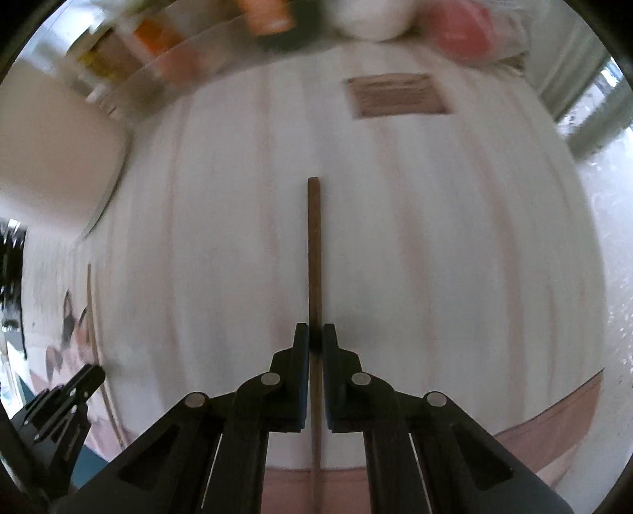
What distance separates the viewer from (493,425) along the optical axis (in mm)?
108

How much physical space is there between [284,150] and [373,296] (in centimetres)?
10.9

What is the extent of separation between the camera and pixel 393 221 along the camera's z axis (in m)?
0.134

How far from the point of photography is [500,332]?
11.6 centimetres

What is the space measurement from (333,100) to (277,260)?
0.404ft

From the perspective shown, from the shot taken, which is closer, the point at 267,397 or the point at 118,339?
the point at 267,397

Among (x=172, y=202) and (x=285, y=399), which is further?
(x=172, y=202)

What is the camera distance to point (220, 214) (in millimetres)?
152

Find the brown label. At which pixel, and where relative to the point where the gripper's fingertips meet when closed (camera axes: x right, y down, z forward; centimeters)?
(400, 95), offset (6.0, -16.5, 1.2)

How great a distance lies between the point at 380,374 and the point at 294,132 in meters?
0.163

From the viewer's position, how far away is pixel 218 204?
0.154 m

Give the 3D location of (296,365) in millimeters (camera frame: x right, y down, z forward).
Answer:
(-7, 35, 84)

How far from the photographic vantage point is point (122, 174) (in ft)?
0.588

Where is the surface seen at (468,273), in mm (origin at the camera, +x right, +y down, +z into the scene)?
(88, 2, 124)

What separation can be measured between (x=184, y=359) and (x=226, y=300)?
0.186ft

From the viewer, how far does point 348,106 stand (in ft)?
0.480

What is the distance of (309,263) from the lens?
13.9cm

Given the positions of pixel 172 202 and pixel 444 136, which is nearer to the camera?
pixel 444 136
